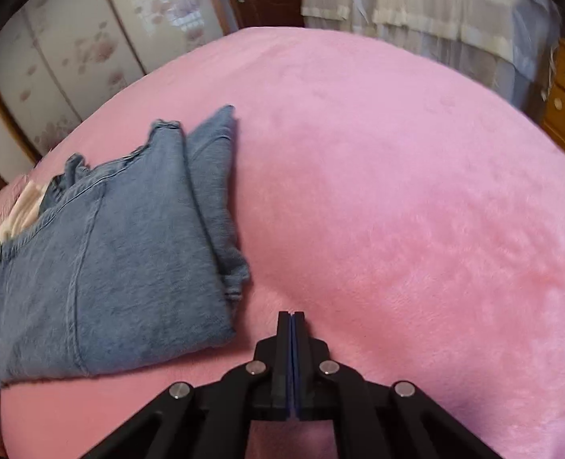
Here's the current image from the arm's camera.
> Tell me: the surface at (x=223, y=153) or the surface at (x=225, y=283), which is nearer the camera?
The surface at (x=225, y=283)
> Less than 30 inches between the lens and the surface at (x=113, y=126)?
Yes
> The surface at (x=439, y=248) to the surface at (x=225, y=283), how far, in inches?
4.7 inches
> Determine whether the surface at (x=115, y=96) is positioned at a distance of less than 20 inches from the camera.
No
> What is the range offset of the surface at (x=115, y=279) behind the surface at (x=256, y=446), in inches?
2.6 inches
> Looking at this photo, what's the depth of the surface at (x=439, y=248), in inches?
4.6 inches
